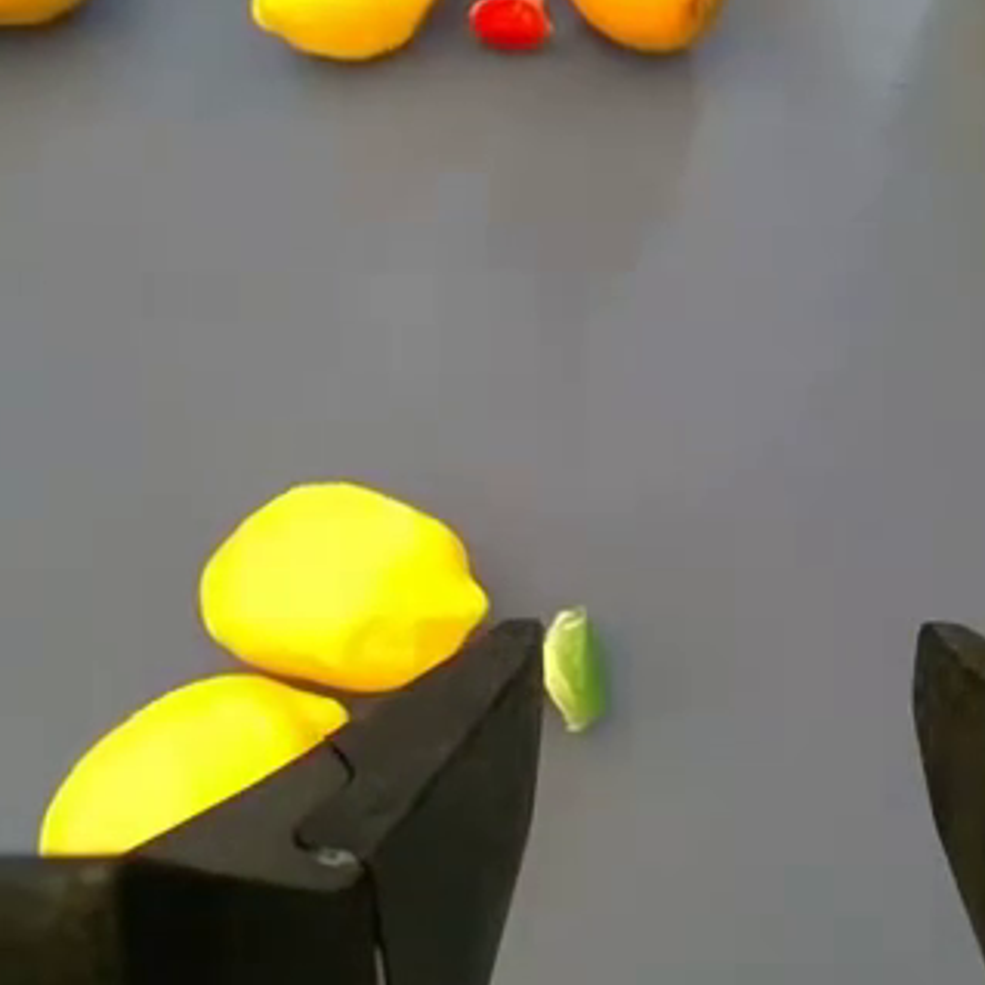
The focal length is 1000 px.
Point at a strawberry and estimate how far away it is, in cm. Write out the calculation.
Position in the image: (507, 16)
Opposite edges: (474, 25), (547, 15)
Size in pixels = sqrt((547 - 474)**2 + (25 - 15)**2) = 74 px
Physical size ~ 2.7 cm
Depth = focal length * physical size / size in pixels = 1000 * 2.7 / 74 = 36.5 cm
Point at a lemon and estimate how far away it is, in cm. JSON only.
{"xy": [236, 724], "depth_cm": 22.0}
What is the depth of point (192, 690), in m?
0.23
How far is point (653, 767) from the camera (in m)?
0.26
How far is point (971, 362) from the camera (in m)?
0.31
